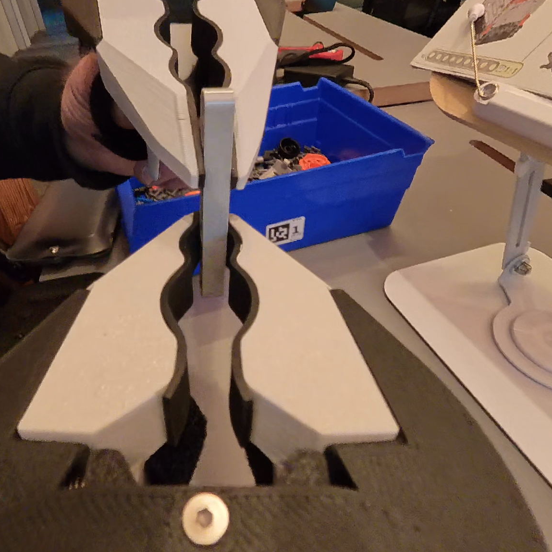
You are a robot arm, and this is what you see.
Depth reading at the spot at column 485, row 19? Answer in centimeters. Tell me briefly.
Around 29.7 cm.
Say the depth of the spot at column 298, row 249. Answer in centimeters. Tell me briefly.
42.0 cm.
Work out how far the spot at column 426, row 442 is from the camera's viewpoint. Answer in centimeters. Tell me briefly.
Somewhere near 6.9 cm.
Quick one: depth of the spot at column 207, row 12? Answer in centimeters. Tell me briefly.
Approximately 14.0 cm.
Tell me the distance from the viewpoint to the spot at column 521, row 44. Answer in centimeters. Tell me briefly.
Estimated at 26.3 cm.
